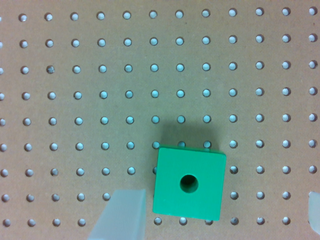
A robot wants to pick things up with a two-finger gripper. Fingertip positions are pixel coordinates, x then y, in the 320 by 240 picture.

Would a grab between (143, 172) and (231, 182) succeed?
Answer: Yes

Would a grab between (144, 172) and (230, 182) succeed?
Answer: Yes

